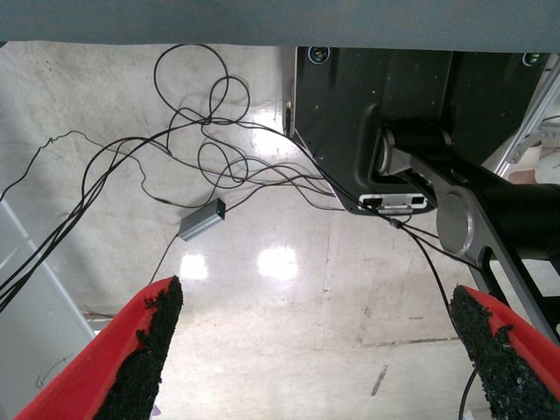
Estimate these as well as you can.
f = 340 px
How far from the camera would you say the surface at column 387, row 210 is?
104.2 cm
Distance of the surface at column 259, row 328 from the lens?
215.8 cm
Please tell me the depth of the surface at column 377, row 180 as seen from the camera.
97.2 cm
